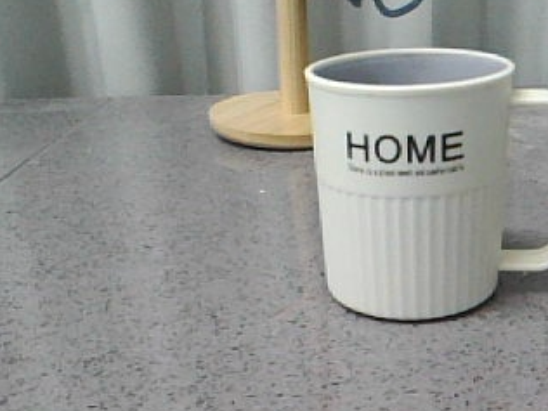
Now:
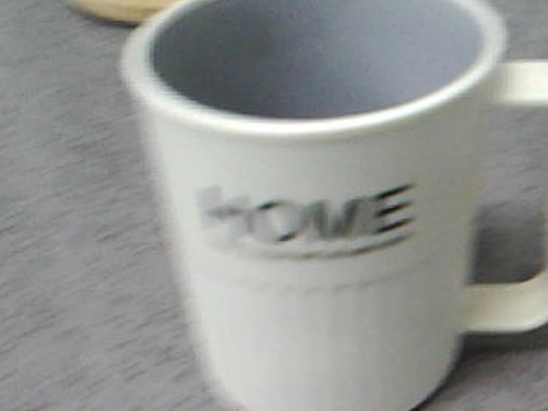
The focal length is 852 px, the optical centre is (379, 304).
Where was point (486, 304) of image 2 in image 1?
[516, 256]
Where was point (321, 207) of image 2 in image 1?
[411, 140]
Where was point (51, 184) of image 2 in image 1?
[215, 218]
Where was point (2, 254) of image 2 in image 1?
[187, 247]
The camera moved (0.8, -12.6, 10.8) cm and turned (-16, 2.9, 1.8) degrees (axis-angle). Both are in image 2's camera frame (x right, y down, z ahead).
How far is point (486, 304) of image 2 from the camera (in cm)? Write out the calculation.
Same point in image 1: (516, 256)
Lens distortion: small
Corrected for the turn = (516, 256) rotated by (16, -2.9, -1.8) degrees = (473, 4)
Disparity in y = 4 - 304 = -300 px
Pixels from centre = 4 - 304 = -300 px
Depth = (focal length × move down - pixels from centre × move ahead) / disparity = (852 × (-12.6) - (-300) × 10.8) / (-300) = (-10735.2 - (-3240)) / (-300) = -7495.2 / (-300) = 25.0 cm
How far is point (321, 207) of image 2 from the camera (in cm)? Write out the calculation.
Same point in image 1: (411, 140)
Lens distortion: small
Corrected for the turn = (411, 140) rotated by (16, -2.9, -1.8) degrees = (359, -128)
Disparity in y = -128 - 207 = -335 px
Pixels from centre = -128 - 304 = -432 px
Depth = (focal length × move down - pixels from centre × move ahead) / disparity = (852 × (-12.6) - (-432) × 10.8) / (-335) = (-10735.2 - (-4665.6)) / (-335) = -6069.6 / (-335) = 18.1 cm
